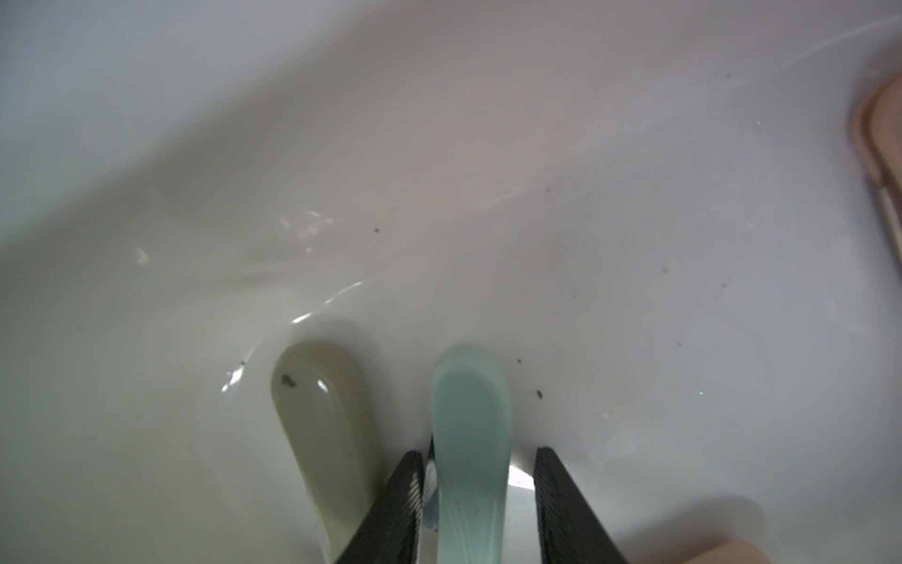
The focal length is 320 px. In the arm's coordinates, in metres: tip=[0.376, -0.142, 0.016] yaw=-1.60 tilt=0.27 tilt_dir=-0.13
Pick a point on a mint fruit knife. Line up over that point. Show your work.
Mint fruit knife: at (471, 415)
Going straight down, the gripper lands at: (465, 461)
Offset right in the picture: about 0.001 m
Offset up in the picture: about 0.021 m
Picture right, in the arm's axes = (cos(yaw), sin(yaw)) = (cos(-1.60), sin(-1.60)) = (-0.029, -1.000)
Picture up, in the arm's axes = (-sin(yaw), cos(yaw)) = (1.000, -0.029)
Move = offset right * picture right + offset up * picture up = 0.001 * (-0.029, -1.000) + 0.021 * (1.000, -0.029) = (0.021, -0.002) m
Goal = tip + move = (0.376, -0.142) + (0.021, -0.002) = (0.397, -0.144) m
Distance to move = sqrt(0.021^2 + (-0.002)^2) = 0.021 m
Lined up before moving (within 0.02 m)? 0.021 >= 0.02, so no
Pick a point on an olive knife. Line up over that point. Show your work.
Olive knife: at (322, 415)
Going straight down, the gripper lands at: (465, 461)
Offset right in the picture: about -0.036 m
Offset up in the picture: about 0.022 m
Picture right, in the arm's axes = (cos(yaw), sin(yaw)) = (cos(-1.60), sin(-1.60)) = (-0.029, -1.000)
Picture up, in the arm's axes = (-sin(yaw), cos(yaw)) = (1.000, -0.029)
Move = offset right * picture right + offset up * picture up = -0.036 * (-0.029, -1.000) + 0.022 * (1.000, -0.029) = (0.023, 0.035) m
Goal = tip + move = (0.376, -0.142) + (0.023, 0.035) = (0.399, -0.107) m
Distance to move = sqrt(0.023^2 + 0.035^2) = 0.042 m
Lined up before moving (within 0.02 m)? 0.042 >= 0.02, so no
